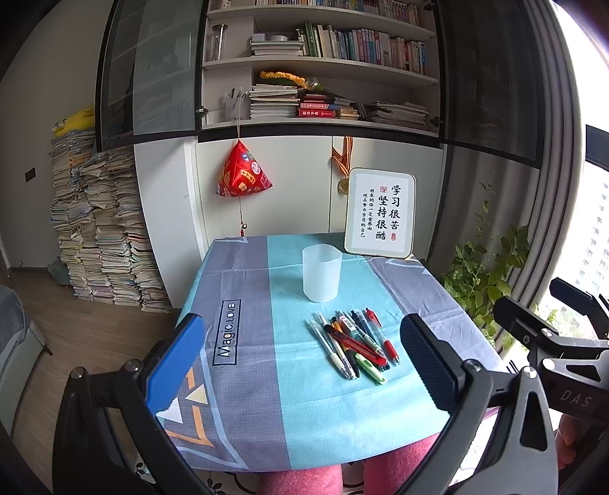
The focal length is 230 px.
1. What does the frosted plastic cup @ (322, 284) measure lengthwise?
It's about 11.7 cm long.
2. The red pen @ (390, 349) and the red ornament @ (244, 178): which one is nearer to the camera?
The closer one is the red pen.
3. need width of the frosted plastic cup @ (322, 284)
7.1 cm wide.
